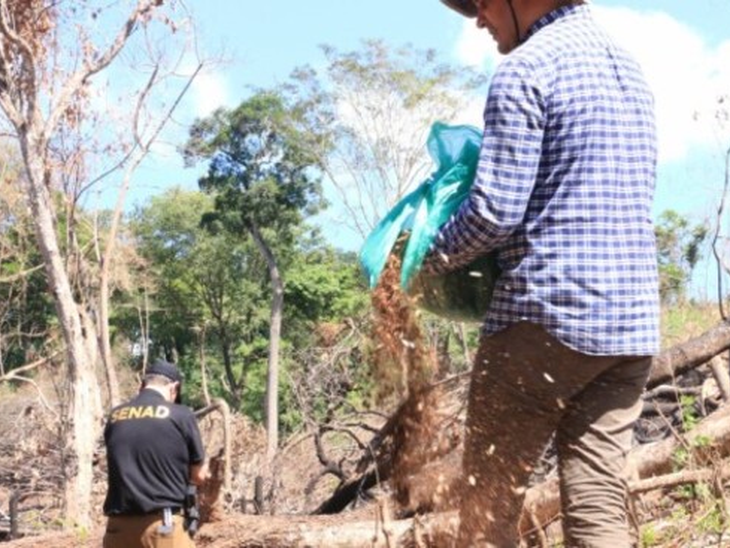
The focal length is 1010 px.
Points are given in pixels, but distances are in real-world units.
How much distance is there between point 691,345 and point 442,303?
156 inches

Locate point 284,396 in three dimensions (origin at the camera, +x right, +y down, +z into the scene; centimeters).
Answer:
(-247, 375, 3085)

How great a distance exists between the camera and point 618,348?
2262 millimetres

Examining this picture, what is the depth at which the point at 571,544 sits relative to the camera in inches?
94.6

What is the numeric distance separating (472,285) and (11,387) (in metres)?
30.0

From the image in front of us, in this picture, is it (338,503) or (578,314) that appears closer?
(578,314)

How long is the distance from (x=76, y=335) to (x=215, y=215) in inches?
674

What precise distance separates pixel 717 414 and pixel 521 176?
3361mm

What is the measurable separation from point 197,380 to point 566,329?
110ft

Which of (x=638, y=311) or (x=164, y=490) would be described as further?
(x=164, y=490)

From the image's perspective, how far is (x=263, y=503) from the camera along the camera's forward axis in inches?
349

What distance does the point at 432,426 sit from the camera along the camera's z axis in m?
2.99

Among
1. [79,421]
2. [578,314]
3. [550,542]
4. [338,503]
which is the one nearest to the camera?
[578,314]

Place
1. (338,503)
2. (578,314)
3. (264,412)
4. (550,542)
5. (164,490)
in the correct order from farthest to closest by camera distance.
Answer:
1. (264,412)
2. (338,503)
3. (164,490)
4. (550,542)
5. (578,314)

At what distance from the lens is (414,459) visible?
3.14 meters

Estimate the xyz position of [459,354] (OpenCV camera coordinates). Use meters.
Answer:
(0.95, 0.82, 10.21)

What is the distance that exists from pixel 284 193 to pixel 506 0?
2761cm

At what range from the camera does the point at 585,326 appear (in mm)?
2236

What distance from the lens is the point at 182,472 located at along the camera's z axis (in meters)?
4.75

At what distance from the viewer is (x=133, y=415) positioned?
4769 mm

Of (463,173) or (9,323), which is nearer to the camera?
(463,173)

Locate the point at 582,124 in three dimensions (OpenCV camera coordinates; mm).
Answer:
(492, -337, 2275)

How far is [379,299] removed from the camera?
2.82m
